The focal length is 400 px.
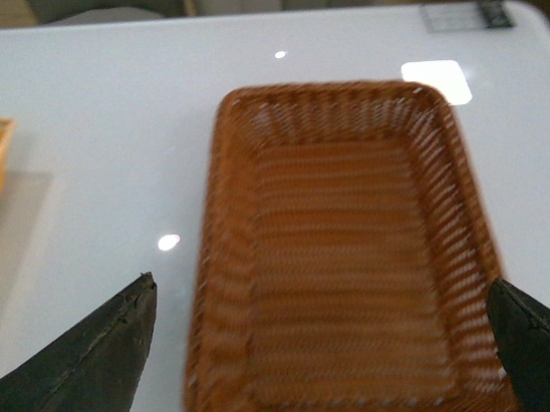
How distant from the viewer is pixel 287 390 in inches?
13.13

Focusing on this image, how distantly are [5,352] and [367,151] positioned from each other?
42.0 centimetres

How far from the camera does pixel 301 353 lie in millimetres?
350

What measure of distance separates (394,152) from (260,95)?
172mm

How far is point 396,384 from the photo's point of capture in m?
0.332

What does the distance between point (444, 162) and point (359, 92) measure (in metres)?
0.121

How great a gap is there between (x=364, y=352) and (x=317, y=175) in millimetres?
197

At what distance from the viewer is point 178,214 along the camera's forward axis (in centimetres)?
43.8

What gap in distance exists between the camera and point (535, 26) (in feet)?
2.059

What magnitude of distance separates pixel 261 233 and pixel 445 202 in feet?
0.617

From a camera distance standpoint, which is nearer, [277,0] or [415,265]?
[415,265]

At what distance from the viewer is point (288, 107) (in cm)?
45.1

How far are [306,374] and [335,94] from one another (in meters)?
0.291

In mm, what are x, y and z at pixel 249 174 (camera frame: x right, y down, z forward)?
(-28, -35, 449)

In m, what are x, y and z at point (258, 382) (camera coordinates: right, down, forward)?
(-0.014, 0.149, 0.338)

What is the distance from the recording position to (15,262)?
1.368 ft

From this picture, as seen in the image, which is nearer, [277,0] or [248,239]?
[248,239]

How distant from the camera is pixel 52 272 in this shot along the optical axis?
409 mm

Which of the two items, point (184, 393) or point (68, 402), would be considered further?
point (184, 393)

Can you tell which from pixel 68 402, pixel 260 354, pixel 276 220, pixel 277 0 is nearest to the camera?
pixel 68 402

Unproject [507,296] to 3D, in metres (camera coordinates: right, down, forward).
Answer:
(0.054, 0.021, 0.090)

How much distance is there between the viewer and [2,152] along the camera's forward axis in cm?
44.4

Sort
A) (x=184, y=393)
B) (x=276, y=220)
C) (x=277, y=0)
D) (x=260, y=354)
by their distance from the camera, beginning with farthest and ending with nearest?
(x=277, y=0)
(x=276, y=220)
(x=260, y=354)
(x=184, y=393)
